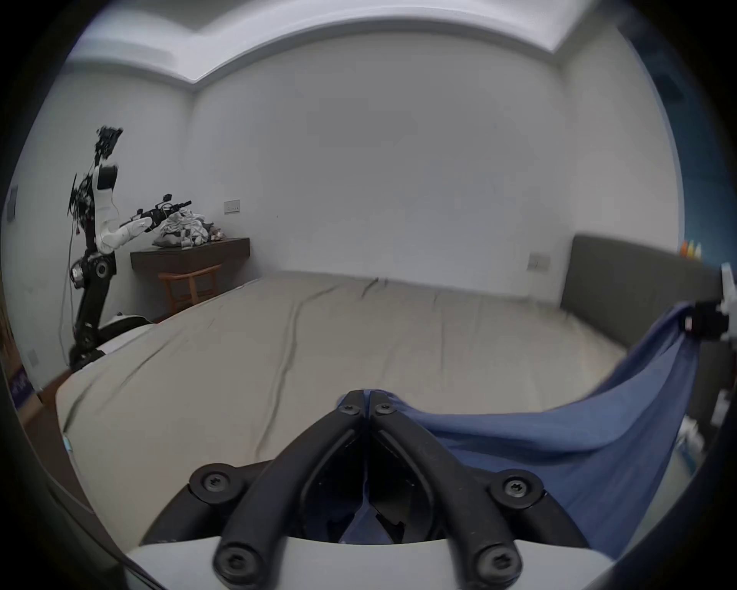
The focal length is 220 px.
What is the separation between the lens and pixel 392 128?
1047 mm

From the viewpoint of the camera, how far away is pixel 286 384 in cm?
44.9

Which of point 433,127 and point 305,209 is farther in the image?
point 305,209

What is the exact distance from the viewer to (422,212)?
1187mm

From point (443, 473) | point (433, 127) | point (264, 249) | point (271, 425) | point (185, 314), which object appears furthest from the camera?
point (264, 249)

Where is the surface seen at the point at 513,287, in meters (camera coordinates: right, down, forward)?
(0.930, -0.056, 1.212)

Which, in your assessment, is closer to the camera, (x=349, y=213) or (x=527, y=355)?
(x=527, y=355)

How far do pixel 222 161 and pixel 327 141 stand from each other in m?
0.926

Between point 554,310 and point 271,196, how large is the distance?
78.14 inches

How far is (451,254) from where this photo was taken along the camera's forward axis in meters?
1.228

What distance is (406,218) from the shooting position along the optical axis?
121.4 centimetres

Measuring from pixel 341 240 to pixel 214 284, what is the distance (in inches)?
37.16

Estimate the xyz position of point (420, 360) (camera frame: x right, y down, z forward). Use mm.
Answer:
(143, 179, 579)

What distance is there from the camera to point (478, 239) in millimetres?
1171

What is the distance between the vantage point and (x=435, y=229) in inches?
47.32

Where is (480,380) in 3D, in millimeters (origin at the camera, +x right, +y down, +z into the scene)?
(291, 218, 495)

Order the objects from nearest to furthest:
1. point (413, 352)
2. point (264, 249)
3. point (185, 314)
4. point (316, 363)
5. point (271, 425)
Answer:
point (271, 425) → point (316, 363) → point (413, 352) → point (185, 314) → point (264, 249)

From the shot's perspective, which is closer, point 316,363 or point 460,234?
point 316,363

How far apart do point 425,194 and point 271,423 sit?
1.264 meters

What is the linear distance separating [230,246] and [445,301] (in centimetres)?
138.6

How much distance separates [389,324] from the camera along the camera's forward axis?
0.782 meters

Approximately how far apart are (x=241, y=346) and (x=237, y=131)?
1.678 metres

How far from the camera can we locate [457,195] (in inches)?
43.88
